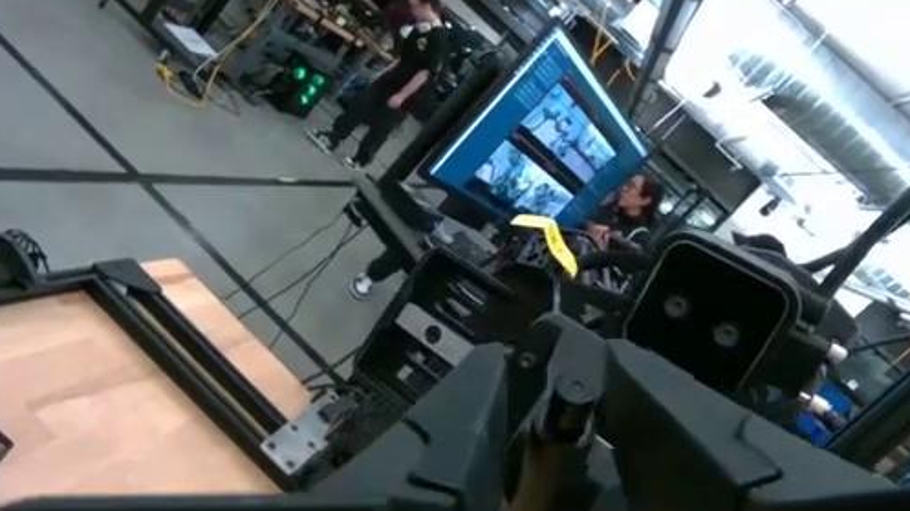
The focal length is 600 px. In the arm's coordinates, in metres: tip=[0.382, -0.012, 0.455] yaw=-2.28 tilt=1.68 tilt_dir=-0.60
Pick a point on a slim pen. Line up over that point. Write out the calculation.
Slim pen: pixel (526, 482)
Going straight down, the gripper lands: below the picture
Error right in the picture ≈ 0.013 m
Error up in the picture ≈ -0.003 m
Picture right, in the arm's axes = (cos(yaw), sin(yaw)) = (cos(-2.28), sin(-2.28)) = (-0.651, -0.759)
Picture up, in the arm's axes = (-sin(yaw), cos(yaw)) = (0.759, -0.651)
Move = error right × picture right + error up × picture up = 0.013 × (-0.651, -0.759) + (-0.003) × (0.759, -0.651) = (-0.011, -0.008) m
Target = tip + move = (0.382, -0.012) + (-0.011, -0.008) = (0.371, -0.020) m
Length of the move = √((-0.011)² + (-0.008)²) = 0.014 m
Lined up before the move (within 0.02 m)? 0.014 < 0.02, so yes
